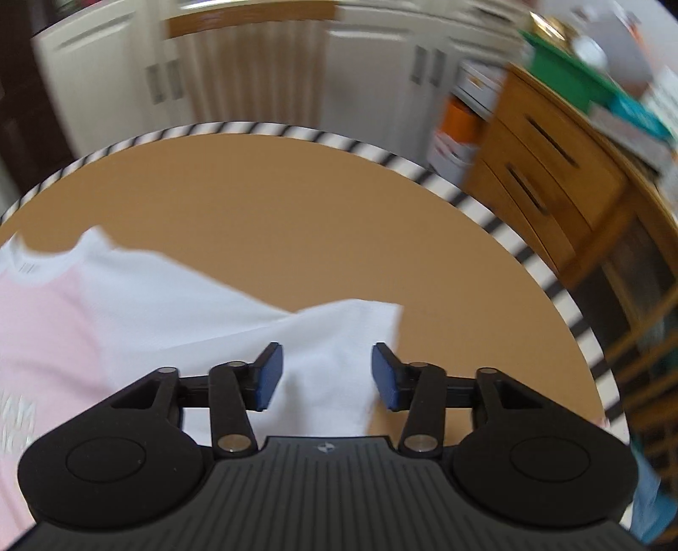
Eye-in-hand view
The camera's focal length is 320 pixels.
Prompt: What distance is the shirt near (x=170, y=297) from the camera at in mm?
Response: 212 mm

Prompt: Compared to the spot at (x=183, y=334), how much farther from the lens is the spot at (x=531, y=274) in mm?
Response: 57 mm

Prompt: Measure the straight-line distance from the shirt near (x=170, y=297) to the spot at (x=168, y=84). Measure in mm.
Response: 862 mm

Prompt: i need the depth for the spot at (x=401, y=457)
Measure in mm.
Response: 53 mm

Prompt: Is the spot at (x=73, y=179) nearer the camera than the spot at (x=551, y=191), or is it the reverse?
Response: the spot at (x=73, y=179)

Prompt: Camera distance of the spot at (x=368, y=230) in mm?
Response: 266 mm

